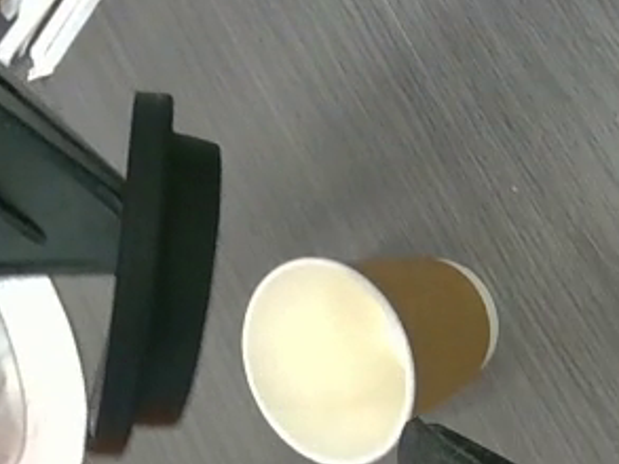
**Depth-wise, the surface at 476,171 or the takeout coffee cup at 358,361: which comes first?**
takeout coffee cup at 358,361

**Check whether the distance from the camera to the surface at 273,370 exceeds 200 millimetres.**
yes

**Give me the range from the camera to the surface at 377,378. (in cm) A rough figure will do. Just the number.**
33

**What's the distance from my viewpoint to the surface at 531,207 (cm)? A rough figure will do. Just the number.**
38

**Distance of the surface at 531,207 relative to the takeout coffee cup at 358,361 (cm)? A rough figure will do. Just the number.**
11

